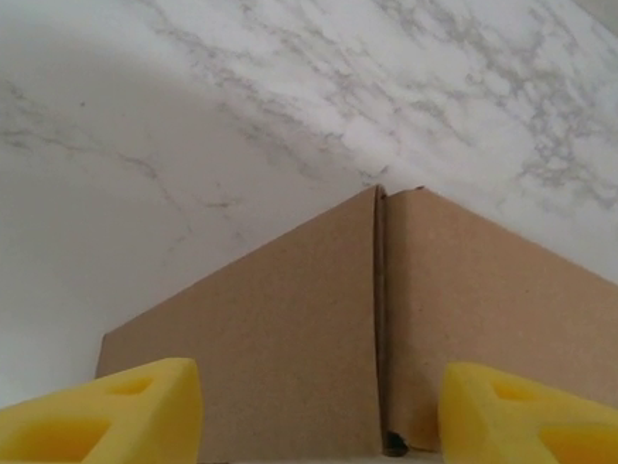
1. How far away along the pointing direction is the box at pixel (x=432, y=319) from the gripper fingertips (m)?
0.015
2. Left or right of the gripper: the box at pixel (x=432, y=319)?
right
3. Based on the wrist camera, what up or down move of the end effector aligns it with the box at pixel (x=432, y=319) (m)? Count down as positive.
-0.003
